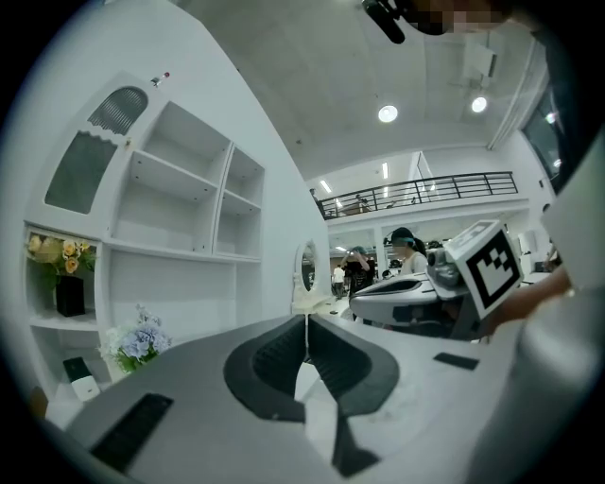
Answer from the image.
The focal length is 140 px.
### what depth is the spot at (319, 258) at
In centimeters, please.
It's about 205.2 centimeters away.

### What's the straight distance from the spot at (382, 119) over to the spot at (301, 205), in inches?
169.3 inches

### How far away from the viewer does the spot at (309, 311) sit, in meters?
Close to 1.336 meters.

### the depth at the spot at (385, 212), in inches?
Maybe 145.9 inches.

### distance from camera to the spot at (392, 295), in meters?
Maybe 0.139 meters.

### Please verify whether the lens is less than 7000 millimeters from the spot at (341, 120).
Yes

